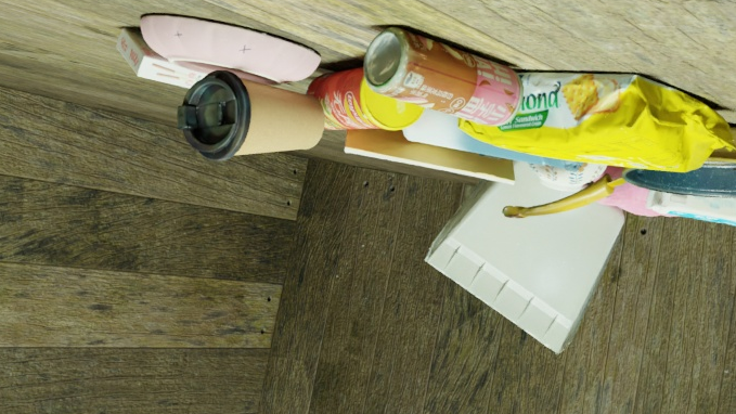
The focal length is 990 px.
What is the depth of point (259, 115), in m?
1.00
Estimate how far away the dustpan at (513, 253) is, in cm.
137.9
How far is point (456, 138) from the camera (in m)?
1.10
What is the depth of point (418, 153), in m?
1.22
